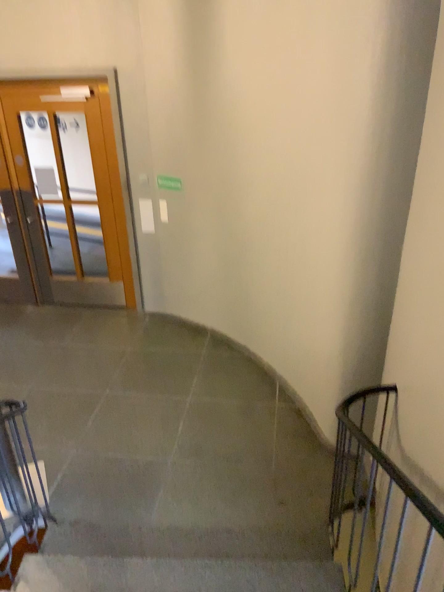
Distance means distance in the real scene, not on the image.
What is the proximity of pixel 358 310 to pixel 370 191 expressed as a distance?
2.38 ft

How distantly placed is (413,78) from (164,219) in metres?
2.87

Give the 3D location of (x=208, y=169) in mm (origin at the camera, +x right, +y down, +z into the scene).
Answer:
(-112, -1045, 4254)

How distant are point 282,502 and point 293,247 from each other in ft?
5.67

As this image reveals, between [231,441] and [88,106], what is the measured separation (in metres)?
3.29

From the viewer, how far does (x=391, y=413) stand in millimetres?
2639

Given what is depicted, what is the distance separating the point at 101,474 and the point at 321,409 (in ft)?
5.29

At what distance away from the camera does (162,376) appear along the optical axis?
14.5ft

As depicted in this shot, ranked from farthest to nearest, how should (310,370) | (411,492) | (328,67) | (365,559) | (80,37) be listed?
(80,37) > (310,370) > (328,67) > (365,559) > (411,492)

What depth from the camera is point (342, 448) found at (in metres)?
2.63

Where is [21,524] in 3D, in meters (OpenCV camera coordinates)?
(-1.13, 1.33, 2.77)

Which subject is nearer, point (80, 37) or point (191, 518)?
point (191, 518)

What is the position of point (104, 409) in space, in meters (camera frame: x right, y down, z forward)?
(-0.96, 0.98, 4.02)

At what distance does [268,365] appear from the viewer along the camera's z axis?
4.41 metres

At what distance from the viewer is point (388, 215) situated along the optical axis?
2.69 meters

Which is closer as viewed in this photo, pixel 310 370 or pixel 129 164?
pixel 310 370

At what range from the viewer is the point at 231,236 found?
14.1 feet

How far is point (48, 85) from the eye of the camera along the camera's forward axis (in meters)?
4.53

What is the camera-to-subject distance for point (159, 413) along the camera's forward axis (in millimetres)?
3973

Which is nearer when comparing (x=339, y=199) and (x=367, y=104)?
(x=367, y=104)

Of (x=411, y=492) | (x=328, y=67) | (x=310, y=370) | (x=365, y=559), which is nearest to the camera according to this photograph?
(x=411, y=492)

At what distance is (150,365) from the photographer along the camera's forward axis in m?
4.57

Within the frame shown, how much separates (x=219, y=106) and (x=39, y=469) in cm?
293
